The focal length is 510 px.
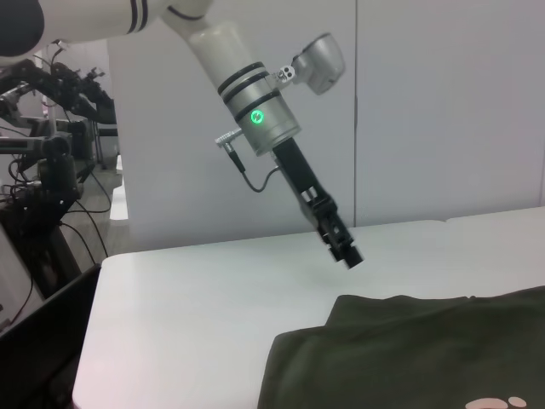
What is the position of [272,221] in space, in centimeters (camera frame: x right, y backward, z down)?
(-0.9, -91.3, 2.8)

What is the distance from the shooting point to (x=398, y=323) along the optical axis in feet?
1.85

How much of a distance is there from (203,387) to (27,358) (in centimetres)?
29.4

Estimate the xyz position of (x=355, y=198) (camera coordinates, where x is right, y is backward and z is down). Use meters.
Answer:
(0.143, -0.938, -0.015)

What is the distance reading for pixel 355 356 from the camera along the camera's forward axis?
0.51m

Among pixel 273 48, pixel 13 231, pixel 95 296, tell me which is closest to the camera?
pixel 95 296

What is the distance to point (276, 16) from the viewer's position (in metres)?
0.81

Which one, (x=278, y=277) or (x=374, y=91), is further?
(x=374, y=91)

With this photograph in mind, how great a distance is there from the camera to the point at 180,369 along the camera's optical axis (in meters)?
0.53

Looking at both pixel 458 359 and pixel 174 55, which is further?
pixel 174 55

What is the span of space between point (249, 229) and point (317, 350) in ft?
1.33

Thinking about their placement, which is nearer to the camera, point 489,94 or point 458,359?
point 458,359

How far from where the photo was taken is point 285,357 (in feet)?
1.73

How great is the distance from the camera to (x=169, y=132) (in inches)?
32.67

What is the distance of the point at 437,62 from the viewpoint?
91.0 centimetres

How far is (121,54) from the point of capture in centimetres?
78.1

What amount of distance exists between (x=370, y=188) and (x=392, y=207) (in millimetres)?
61

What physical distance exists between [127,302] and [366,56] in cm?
54.5

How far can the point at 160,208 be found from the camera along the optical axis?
86.7 centimetres

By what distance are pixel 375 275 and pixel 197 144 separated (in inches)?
14.12

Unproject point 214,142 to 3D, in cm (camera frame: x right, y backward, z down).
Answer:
(-10.4, -85.0, -10.5)

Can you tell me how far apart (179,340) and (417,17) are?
0.66 m

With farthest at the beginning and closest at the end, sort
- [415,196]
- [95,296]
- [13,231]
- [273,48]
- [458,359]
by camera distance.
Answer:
[13,231] → [415,196] → [273,48] → [95,296] → [458,359]
